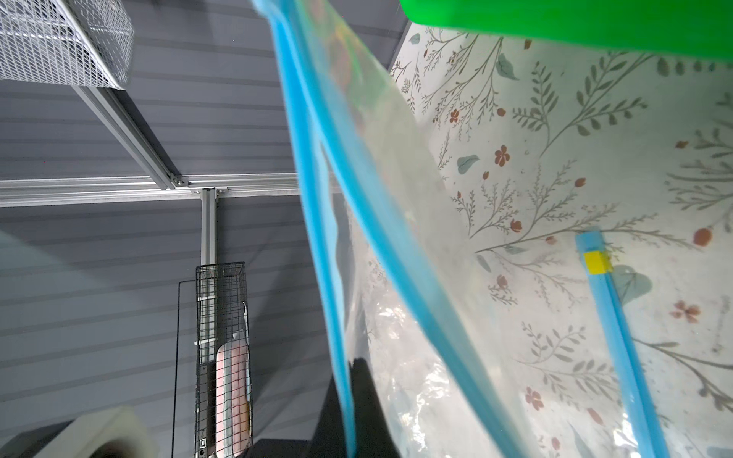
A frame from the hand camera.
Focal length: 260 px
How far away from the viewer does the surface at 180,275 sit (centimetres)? Approximately 63 cm.
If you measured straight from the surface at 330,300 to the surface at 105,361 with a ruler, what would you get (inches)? About 29 in.
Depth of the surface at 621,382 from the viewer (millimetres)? 163 mm from the camera.
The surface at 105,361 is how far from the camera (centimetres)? Approximately 54 cm.
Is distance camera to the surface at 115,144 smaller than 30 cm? no
